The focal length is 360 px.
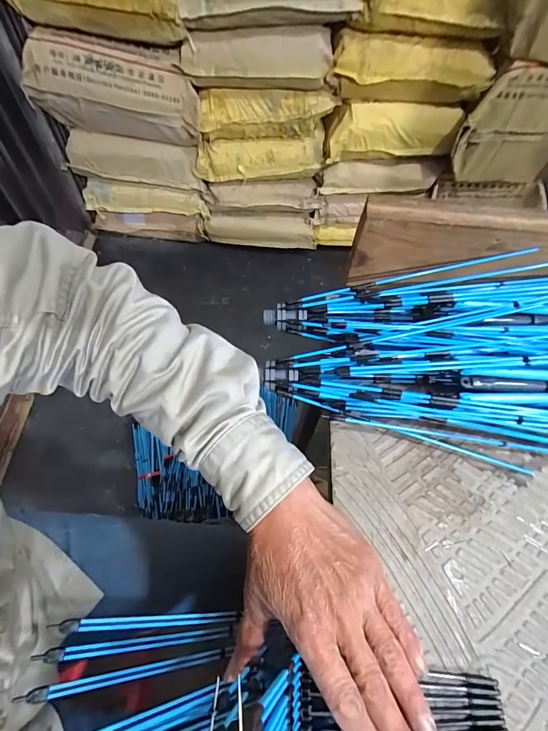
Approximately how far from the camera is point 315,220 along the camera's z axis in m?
1.310

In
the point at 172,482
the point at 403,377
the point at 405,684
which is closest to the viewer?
the point at 405,684

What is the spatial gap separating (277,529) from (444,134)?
1.274m

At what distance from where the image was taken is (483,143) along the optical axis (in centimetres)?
108.3

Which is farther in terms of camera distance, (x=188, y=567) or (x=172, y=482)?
(x=172, y=482)

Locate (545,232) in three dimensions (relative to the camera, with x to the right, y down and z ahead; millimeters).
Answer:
(216, -105, 289)

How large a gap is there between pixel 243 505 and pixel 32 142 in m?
1.338

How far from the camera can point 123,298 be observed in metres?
0.254

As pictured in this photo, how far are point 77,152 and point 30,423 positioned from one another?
832 millimetres

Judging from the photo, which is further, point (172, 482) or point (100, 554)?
point (172, 482)

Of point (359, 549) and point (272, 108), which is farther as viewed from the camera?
point (272, 108)

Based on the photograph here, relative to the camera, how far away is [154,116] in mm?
1062

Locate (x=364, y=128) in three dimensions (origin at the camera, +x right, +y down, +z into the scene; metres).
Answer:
(0.261, -0.679, 1.063)

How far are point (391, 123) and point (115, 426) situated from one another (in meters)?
1.199

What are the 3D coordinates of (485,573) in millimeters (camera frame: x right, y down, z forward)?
(149, 147, 246)

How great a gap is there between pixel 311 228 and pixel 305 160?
230 millimetres

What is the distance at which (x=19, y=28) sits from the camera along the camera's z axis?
0.900 m

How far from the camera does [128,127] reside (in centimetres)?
108.7

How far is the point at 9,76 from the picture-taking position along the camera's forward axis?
957 mm

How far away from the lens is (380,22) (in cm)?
89.2

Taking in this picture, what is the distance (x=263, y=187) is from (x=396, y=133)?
43.2 centimetres

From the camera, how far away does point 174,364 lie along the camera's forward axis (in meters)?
0.243

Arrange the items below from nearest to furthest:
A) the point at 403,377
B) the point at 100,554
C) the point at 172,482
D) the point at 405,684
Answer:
1. the point at 405,684
2. the point at 403,377
3. the point at 100,554
4. the point at 172,482
